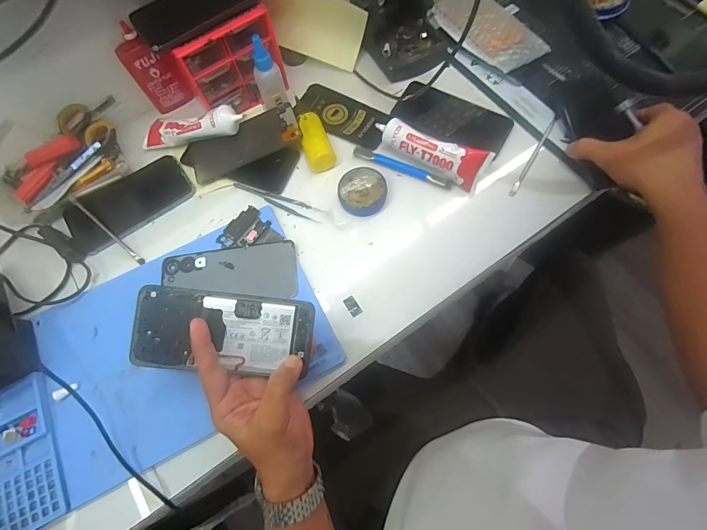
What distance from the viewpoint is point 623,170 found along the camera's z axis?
396 mm

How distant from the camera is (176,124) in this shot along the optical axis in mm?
485

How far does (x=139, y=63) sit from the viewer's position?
457mm

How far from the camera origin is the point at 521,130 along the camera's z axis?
0.49m

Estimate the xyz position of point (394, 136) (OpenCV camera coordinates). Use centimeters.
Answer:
(5.3, -16.6, 45.5)

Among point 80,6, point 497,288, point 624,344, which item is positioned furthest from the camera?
point 497,288

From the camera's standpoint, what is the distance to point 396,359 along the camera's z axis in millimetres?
1110

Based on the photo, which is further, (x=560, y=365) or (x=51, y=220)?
(x=560, y=365)

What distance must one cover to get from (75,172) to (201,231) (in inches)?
7.05

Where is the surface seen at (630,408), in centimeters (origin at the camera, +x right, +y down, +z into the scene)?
(41.3, 21.3, 52.5)

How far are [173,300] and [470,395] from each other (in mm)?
435

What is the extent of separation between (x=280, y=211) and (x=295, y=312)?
0.17m

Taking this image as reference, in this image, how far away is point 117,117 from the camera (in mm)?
498

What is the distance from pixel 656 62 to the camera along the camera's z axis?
1.711 ft

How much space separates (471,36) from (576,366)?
520 millimetres

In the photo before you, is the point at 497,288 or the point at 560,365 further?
the point at 497,288

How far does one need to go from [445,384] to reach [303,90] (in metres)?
0.51

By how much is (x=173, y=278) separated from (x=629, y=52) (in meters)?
0.72

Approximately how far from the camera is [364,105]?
51.6 cm

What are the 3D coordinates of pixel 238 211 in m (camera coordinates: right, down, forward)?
(-0.150, -0.070, 0.460)

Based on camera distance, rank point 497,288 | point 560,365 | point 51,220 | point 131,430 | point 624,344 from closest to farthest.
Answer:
point 131,430 → point 51,220 → point 560,365 → point 624,344 → point 497,288

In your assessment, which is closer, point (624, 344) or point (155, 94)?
point (155, 94)

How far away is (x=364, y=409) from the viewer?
537 millimetres
